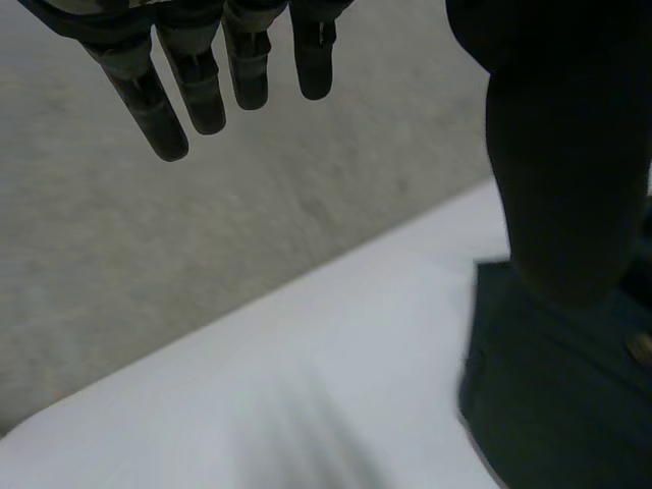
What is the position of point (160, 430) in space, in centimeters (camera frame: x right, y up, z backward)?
(-20.8, -22.9, -49.7)

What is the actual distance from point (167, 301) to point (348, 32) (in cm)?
54.5

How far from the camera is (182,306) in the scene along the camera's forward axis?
669 mm

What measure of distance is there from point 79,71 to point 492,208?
0.70 metres

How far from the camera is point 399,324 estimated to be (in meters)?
0.53

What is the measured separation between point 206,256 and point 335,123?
0.32m

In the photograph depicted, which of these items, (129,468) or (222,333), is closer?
(129,468)

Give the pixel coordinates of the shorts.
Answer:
(555, 387)

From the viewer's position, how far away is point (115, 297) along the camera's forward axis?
63.1cm

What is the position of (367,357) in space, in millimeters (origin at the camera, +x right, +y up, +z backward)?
(50, -135, -494)

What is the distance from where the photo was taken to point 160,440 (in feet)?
1.58

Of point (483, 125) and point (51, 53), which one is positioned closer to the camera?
point (51, 53)

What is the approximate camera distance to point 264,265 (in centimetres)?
70.4

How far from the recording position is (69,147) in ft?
1.87

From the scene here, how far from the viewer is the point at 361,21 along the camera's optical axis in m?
0.68

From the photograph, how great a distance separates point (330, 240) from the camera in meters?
0.74

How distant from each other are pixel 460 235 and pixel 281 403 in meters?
0.41
